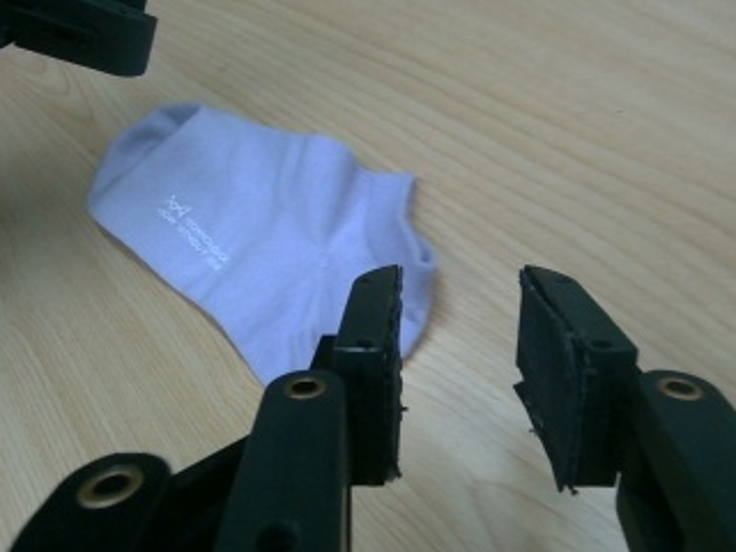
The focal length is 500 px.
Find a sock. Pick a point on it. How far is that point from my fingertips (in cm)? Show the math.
Where the fingertips would meet: at (457, 304), depth ~ 11.2 cm
Sock: at (244, 203), depth ~ 19.5 cm
Ahead = object depth - fingertip depth = 19.5 - 11.2 = 8.3 cm
Right of the fingertips ~ -7.6 cm
Down from the fingertips ~ -3.5 cm
Total distance = sqrt(ahead**2 + right**2 + down**2) = sqrt(8.3**2 + (-7.6)**2 + (-3.5)**2) = 11.8 cm
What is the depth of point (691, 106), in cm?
19.9
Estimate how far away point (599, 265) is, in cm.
16.6
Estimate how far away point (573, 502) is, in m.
0.128
